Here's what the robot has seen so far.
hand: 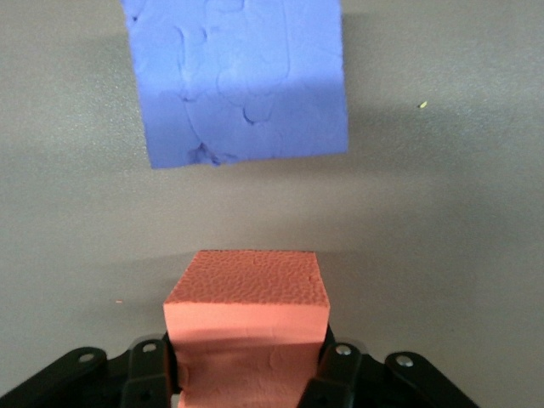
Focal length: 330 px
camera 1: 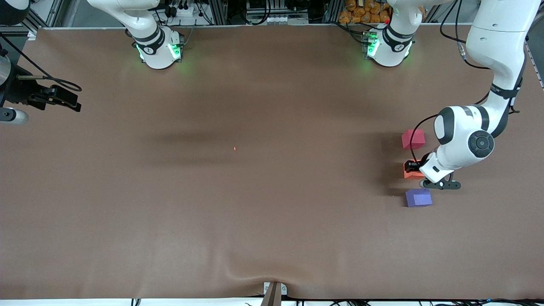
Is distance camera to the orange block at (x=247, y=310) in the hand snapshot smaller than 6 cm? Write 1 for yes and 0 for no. 0
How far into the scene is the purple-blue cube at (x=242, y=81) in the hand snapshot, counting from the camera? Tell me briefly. 9 cm, roughly.
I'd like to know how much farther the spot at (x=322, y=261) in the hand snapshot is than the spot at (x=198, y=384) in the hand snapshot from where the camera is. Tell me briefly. About 4 cm.
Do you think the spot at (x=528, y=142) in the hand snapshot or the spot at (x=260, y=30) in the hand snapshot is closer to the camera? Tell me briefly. Should be the spot at (x=260, y=30) in the hand snapshot.
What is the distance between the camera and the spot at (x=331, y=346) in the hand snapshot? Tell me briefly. Around 12 cm.
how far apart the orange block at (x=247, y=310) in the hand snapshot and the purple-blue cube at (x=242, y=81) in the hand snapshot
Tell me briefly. Roughly 8 cm in a straight line.
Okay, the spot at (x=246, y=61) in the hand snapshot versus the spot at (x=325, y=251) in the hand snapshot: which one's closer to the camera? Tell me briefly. The spot at (x=246, y=61) in the hand snapshot.
